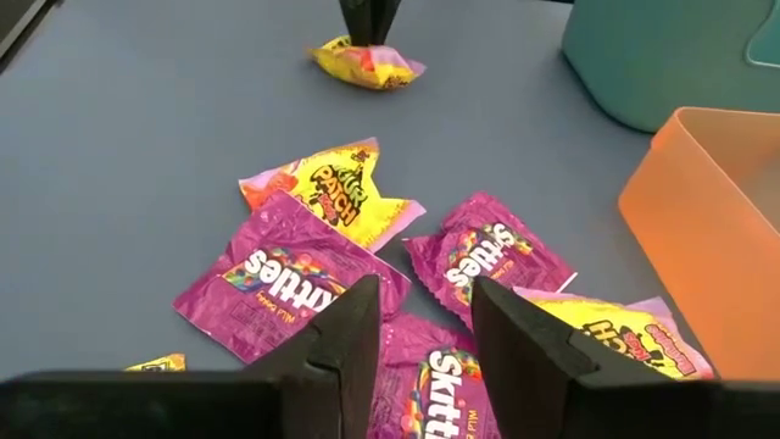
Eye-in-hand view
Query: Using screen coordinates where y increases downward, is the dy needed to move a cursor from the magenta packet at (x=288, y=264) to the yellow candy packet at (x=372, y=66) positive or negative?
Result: negative
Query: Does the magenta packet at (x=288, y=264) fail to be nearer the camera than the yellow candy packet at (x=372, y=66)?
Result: no
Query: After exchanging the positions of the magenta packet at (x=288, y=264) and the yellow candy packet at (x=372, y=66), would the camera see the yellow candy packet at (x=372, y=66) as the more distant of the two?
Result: no
